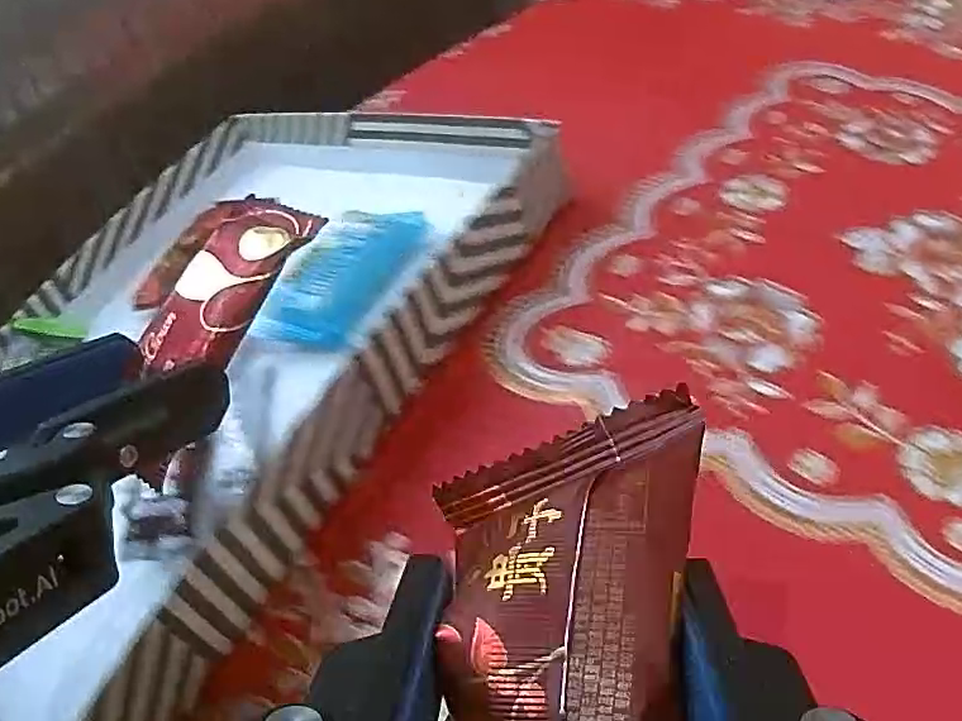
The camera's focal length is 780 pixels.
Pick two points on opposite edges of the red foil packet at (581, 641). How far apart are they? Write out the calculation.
Physical size ≈ 3.2 cm
Edge pixels: (439, 637), (674, 645)
Size in pixels = √((674 − 439)² + (645 − 637)²) = 235 px
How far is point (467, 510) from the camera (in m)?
0.123
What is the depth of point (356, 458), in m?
0.255
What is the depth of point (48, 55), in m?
0.466
